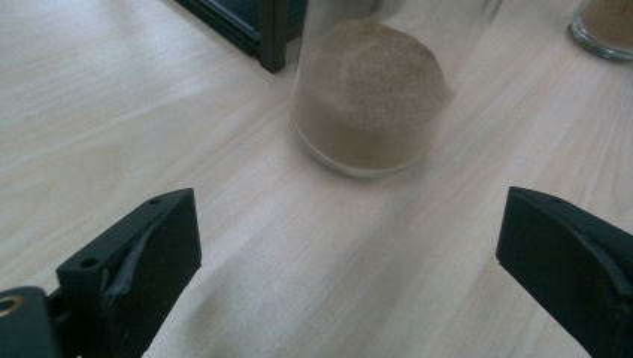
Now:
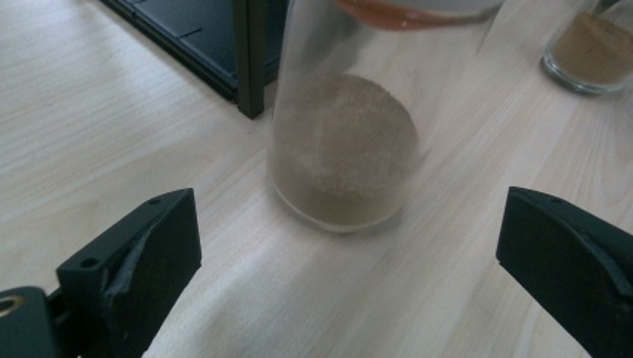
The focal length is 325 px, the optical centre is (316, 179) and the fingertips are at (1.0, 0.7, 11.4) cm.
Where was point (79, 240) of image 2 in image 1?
[105, 180]
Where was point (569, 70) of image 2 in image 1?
[599, 35]
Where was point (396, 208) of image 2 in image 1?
[421, 152]
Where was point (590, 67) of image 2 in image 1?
[623, 30]
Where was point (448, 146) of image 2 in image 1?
[471, 106]
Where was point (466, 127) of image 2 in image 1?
[490, 88]
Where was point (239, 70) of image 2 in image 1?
[263, 22]
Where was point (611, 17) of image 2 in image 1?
out of view
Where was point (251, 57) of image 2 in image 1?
[274, 5]
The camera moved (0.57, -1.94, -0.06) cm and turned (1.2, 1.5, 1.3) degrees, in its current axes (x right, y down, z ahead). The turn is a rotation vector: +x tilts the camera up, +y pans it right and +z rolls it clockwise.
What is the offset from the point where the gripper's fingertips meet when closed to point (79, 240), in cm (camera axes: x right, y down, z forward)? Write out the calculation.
In image 1: (105, 180)
Lens distortion: small
With the camera's turn undone = (105, 180) rotated by (-1.2, -1.5, -1.3) degrees = (93, 192)
Shift in y = 192 - 240 = -48 px
Pixels from centre = 192 - 179 = 13 px
Depth = (focal length × move down - pixels from centre × move ahead) / shift = (325 × (-1.94) - 13 × (-0.06)) / (-48) = (-630.5 - (-0.78)) / (-48) = -629.72 / (-48) = 13.1 cm
Right of the camera ≈ -9.7 cm
Down from the camera ≈ 2.5 cm
Offset = (right, down, depth) - fingertips = (-9.7, 2.5, 13.1) - (1.0, 0.7, 11.4) = (-10.7, 1.8, 1.7) cm
Between the fingers? no
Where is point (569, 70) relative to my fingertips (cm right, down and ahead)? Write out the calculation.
In image 1: (599, 35)
Lens distortion: small
With the camera's turn undone = (599, 35) rotated by (-1.2, -1.5, -1.3) degrees = (579, 40)
Shift in y = 40 - 70 = -30 px
Pixels from centre = 40 - 179 = -139 px
Depth = (focal length × move down - pixels from centre × move ahead) / shift = (325 × (-1.94) - (-139) × (-0.06)) / (-30) = (-630.5 - 8.34) / (-30) = -638.84 / (-30) = 21.3 cm
Right of the camera ≈ 16.8 cm
Down from the camera ≈ -7.2 cm
Offset = (right, down, depth) - fingertips = (16.8, -7.2, 21.3) - (1.0, 0.7, 11.4) = (15.8, -7.9, 9.9) cm
Between the fingers? no
